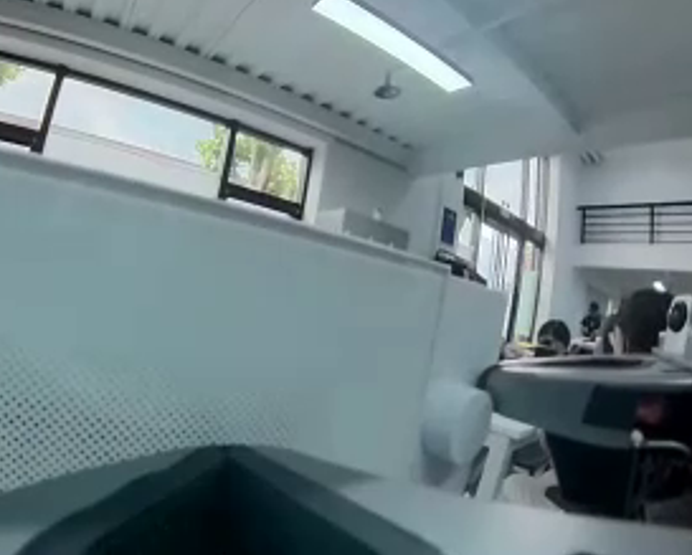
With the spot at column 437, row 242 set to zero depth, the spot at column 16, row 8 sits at -3.12 meters.
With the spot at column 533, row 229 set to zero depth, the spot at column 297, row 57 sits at -2.43 meters.
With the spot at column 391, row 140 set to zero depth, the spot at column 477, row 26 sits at -2.22 meters.
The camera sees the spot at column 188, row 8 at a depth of 2.19 meters.
